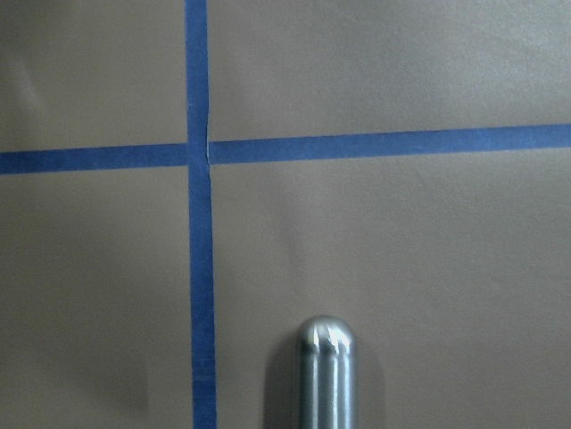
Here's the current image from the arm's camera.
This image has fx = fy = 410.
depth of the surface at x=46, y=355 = 0.171 meters
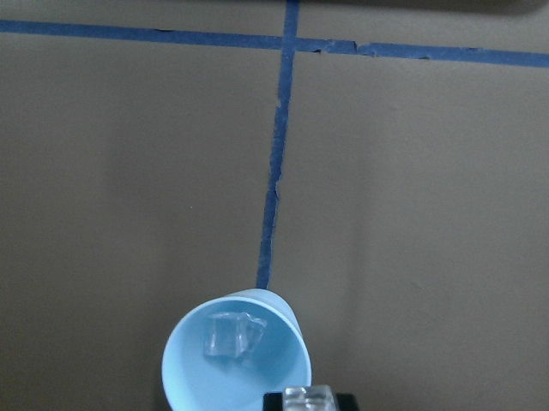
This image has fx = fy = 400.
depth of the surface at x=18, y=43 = 0.307 meters
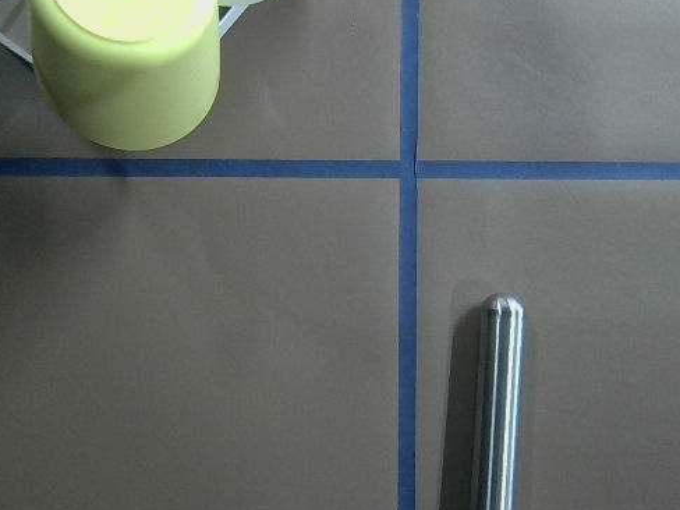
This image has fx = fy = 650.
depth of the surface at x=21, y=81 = 0.345 meters
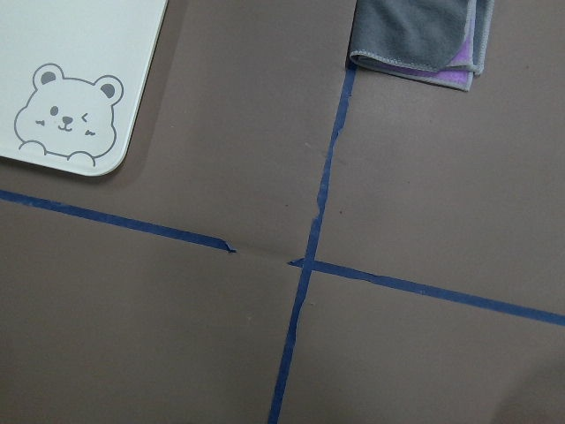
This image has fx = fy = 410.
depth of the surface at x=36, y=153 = 0.428 meters
